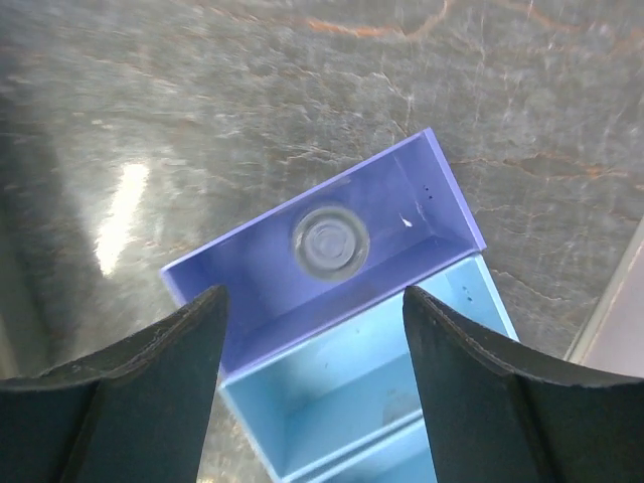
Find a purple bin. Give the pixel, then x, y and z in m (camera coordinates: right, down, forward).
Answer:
[403,196], at (0.060, -0.033, 0.286)

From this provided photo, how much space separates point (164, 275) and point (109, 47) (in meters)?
0.170

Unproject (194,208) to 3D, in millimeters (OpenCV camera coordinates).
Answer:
(-91, -24, 283)

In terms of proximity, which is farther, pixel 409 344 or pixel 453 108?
pixel 453 108

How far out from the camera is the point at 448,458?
0.332 ft

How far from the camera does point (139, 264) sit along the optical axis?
0.286 metres

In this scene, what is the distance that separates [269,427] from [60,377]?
21.5 centimetres

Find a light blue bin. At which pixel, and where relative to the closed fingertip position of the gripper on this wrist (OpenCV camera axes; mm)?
(342, 404), offset (18, 94, 130)

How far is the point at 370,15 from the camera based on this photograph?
27.3 centimetres

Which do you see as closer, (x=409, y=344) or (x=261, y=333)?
(x=409, y=344)

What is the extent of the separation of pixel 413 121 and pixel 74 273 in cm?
27.0

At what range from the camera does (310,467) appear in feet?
0.773

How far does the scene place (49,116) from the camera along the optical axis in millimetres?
271

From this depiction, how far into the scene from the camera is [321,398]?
298 millimetres

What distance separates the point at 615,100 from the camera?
0.947ft

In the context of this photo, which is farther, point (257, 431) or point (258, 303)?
point (258, 303)

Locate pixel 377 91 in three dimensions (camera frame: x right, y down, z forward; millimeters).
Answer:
(41, -108, 280)

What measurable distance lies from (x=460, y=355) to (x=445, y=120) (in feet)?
0.762

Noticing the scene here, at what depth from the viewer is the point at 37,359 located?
0.870 feet
